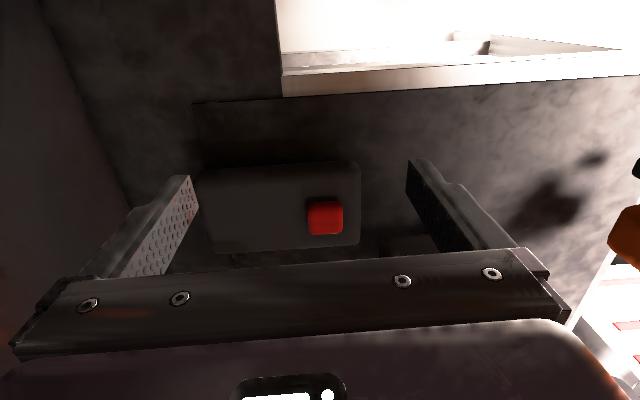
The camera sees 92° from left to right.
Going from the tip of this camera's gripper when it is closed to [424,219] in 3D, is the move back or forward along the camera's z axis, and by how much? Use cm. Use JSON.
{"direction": "back", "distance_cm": 2.2}

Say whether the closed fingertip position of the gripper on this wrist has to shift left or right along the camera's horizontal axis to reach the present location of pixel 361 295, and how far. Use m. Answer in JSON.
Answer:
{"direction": "right", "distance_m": 0.019}

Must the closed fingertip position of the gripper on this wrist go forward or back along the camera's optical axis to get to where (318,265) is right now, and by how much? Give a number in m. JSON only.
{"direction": "back", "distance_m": 0.086}

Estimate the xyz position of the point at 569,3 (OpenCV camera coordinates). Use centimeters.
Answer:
(93.6, -73.7, 116.7)

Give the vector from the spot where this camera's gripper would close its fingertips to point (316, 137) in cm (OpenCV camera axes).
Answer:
(0.4, -9.2, 33.7)

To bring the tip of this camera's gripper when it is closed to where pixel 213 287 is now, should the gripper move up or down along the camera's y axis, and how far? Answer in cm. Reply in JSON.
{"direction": "down", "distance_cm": 2.9}

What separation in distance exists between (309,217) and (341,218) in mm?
50

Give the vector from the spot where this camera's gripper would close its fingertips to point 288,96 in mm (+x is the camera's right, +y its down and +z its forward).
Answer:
(-38, -149, 310)

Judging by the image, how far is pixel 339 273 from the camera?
74mm

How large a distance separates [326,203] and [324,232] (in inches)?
1.90

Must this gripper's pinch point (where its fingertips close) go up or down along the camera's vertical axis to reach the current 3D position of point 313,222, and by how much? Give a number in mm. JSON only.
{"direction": "down", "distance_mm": 43}

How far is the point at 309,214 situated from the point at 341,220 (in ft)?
0.17

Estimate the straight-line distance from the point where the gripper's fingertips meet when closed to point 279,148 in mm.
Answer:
357

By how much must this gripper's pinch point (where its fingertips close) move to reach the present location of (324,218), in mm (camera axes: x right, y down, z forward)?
(17, 37, 312)

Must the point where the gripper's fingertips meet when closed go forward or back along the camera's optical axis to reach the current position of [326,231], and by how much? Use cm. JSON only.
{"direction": "forward", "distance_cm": 32.5}

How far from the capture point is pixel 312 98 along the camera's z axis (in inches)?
18.44

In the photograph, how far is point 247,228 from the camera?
0.51 m

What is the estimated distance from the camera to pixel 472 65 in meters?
0.46

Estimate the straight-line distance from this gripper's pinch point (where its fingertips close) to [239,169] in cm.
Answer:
34.2

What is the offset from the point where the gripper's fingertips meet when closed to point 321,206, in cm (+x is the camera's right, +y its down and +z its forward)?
(1.2, 1.9, 30.7)
